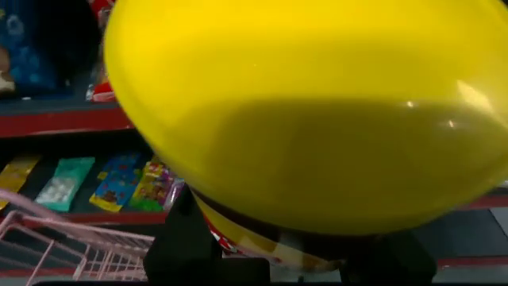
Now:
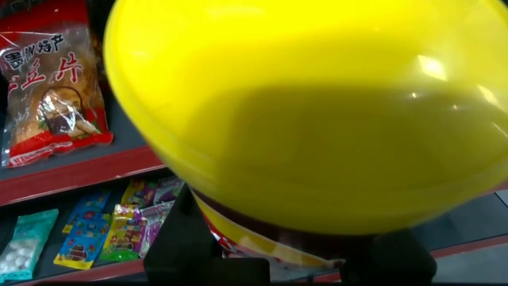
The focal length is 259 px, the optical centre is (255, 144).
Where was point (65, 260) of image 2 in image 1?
[99, 199]
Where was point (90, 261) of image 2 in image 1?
[120, 205]
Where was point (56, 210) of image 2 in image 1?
[93, 158]
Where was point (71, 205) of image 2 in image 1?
[107, 156]
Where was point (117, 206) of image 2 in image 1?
[148, 163]
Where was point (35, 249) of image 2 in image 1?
[72, 188]
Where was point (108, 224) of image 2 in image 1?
[138, 178]
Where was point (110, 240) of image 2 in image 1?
[139, 191]
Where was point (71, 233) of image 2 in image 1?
[106, 180]
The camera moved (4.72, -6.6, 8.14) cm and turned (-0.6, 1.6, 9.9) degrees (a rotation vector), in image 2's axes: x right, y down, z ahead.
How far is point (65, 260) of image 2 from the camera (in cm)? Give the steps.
Match in image 1: (99, 199)
Lens distortion: small
Without the rotation = (99, 199) rotated by (0.6, -1.6, -9.9) degrees = (101, 224)
Shift in x = 101 - 65 = 36 px
Pixels from centre = 101 - 255 = -154 px
Depth = (focal length * move right - pixels from centre * move ahead) / shift = (259 * 4.72 - (-154) * 8.14) / 36 = (1222.48 - (-1253.56)) / 36 = 2476.04 / 36 = 68.8 cm
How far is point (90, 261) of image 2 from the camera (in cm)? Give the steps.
Match in image 1: (120, 205)
Lens distortion: small
Without the rotation = (120, 205) rotated by (0.6, -1.6, -9.9) degrees = (124, 226)
Shift in y = 226 - 261 = -35 px
Pixels from centre = 226 - 144 = 82 px
Depth = (focal length * move down - pixels from centre * move ahead) / shift = (259 * (-6.6) - 82 * 8.14) / (-35) = (-1709.4 - 667.48) / (-35) = -2376.88 / (-35) = 67.9 cm
